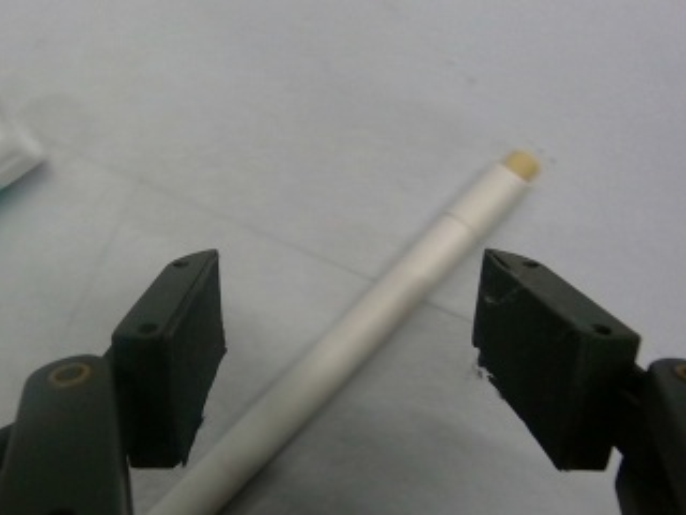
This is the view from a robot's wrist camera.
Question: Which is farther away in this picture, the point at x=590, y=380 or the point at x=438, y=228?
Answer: point at x=438, y=228

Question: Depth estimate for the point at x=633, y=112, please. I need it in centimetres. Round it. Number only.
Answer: 15

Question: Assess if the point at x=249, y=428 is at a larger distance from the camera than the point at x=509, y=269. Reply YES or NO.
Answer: YES.

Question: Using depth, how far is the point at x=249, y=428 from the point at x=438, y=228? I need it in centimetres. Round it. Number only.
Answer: 8

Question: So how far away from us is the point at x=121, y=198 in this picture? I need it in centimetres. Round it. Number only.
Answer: 14

